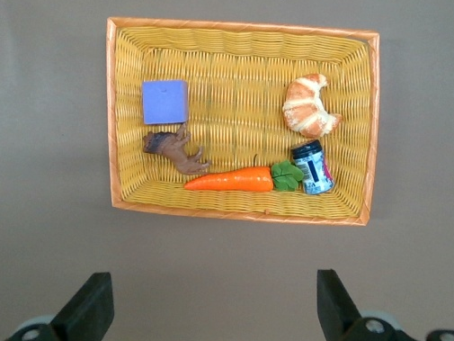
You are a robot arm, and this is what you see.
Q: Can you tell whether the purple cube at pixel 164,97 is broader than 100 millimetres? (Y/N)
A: N
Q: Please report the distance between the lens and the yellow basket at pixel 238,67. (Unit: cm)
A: The depth is 55.6 centimetres.
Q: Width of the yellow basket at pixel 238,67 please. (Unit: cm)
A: It measures about 39.1 centimetres.
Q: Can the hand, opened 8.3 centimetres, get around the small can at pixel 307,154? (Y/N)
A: Y
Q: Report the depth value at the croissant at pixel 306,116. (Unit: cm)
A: 51.8 centimetres from the camera.
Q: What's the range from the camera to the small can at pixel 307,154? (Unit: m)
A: That's 0.526 metres.
